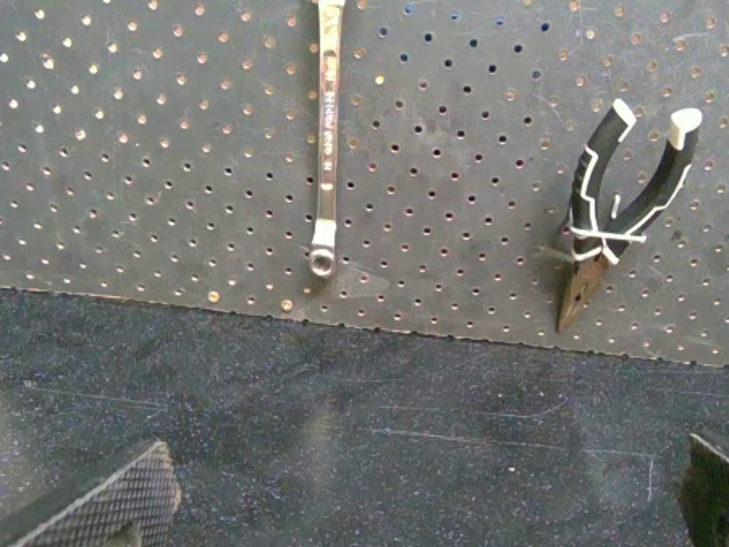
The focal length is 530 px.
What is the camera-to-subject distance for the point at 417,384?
1.083ft

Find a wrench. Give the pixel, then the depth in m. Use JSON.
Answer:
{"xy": [325, 138], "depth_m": 0.319}

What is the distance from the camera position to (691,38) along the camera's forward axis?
0.275 m

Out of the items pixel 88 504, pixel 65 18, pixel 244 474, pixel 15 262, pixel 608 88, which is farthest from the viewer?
pixel 15 262

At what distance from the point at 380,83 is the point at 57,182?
220mm

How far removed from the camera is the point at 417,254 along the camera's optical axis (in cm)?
34.9

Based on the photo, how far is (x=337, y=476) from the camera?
0.885 ft

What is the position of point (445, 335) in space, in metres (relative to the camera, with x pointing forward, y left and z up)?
(0.373, -0.059, -0.045)

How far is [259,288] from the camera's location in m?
0.373

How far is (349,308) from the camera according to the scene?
0.371m

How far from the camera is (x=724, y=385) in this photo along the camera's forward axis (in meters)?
0.342

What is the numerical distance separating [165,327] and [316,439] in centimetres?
14.3

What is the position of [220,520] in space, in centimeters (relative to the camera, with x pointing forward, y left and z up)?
(24.8, 6.6, -11.4)

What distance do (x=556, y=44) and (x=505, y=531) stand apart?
260 millimetres

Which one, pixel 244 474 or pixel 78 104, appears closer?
pixel 244 474

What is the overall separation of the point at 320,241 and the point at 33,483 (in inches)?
7.54

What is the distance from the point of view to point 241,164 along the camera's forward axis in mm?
337

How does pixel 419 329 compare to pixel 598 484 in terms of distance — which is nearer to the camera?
pixel 598 484
